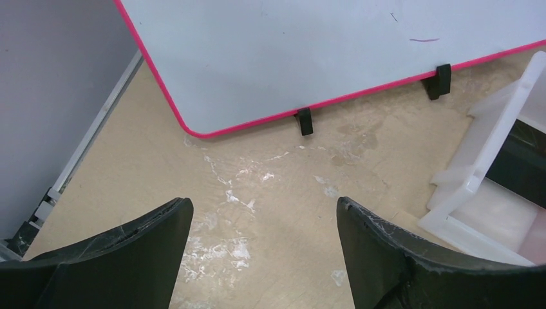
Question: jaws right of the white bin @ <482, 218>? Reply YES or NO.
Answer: NO

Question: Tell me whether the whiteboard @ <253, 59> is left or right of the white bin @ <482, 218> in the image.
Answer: left

